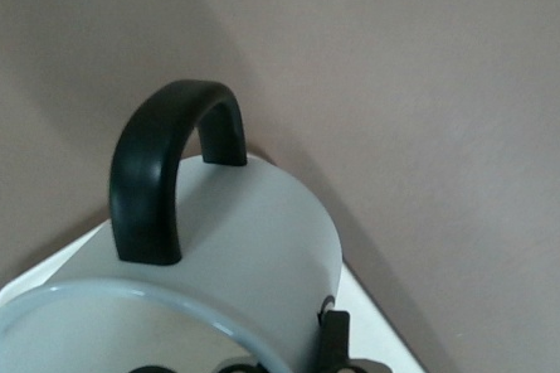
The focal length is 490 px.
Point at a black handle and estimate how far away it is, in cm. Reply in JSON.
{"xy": [156, 134], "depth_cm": 11.0}
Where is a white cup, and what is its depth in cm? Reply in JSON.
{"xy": [254, 279], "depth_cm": 12.6}
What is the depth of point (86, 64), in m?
0.27
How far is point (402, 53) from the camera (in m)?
0.28
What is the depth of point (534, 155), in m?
0.32
